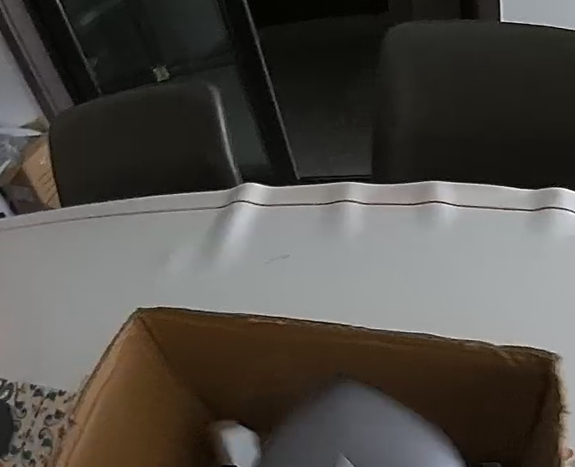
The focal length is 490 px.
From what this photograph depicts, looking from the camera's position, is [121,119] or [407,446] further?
[121,119]

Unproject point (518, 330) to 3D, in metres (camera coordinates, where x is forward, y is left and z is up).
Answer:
(0.365, -0.188, -0.074)

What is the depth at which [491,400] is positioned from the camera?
0.210 m

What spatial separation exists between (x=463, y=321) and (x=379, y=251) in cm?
11.6

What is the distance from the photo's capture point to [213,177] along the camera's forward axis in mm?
665

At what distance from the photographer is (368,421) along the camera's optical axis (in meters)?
0.100

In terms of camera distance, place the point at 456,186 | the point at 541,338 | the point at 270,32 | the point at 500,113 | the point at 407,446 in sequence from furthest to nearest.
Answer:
the point at 270,32
the point at 500,113
the point at 456,186
the point at 541,338
the point at 407,446

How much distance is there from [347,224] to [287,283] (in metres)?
0.093

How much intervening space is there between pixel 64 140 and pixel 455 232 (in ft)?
2.066

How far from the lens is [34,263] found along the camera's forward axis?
0.651m

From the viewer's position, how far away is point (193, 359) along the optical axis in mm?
286

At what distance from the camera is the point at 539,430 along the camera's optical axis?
19.9 cm

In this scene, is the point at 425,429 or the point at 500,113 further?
the point at 500,113

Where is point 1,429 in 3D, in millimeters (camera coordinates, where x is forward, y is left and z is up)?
(120, 87, -51)

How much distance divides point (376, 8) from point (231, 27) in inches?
75.30

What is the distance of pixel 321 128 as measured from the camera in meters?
2.105

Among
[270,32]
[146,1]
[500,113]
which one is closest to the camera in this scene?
[500,113]

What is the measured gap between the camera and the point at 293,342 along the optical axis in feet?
0.772

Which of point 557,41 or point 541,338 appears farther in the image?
point 557,41

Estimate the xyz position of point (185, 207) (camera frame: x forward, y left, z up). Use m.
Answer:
(0.622, 0.129, 0.037)

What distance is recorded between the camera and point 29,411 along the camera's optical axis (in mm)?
449

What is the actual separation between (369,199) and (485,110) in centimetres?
23.5

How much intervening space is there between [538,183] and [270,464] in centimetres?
63.1
